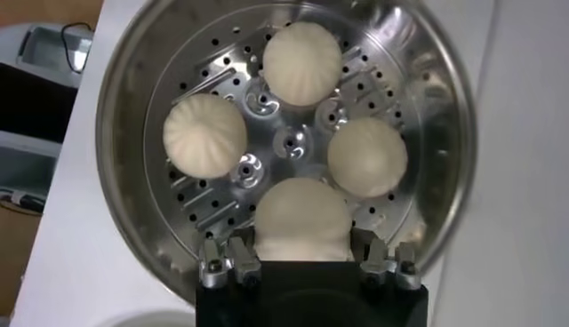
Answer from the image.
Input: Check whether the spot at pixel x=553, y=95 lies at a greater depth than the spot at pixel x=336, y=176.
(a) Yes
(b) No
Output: (a) Yes
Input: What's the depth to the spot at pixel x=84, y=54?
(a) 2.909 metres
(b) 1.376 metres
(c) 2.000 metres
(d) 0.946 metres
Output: (d) 0.946 metres
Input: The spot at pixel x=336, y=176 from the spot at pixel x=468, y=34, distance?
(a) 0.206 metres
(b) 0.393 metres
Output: (b) 0.393 metres
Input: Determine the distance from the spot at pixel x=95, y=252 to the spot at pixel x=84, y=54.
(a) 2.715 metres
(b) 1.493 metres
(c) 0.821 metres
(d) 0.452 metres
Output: (c) 0.821 metres
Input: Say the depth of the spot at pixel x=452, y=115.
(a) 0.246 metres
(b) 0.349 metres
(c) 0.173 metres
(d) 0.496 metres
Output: (a) 0.246 metres
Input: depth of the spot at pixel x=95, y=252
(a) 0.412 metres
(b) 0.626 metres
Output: (a) 0.412 metres
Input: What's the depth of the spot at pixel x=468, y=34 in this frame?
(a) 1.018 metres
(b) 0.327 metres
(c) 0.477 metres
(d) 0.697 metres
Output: (c) 0.477 metres
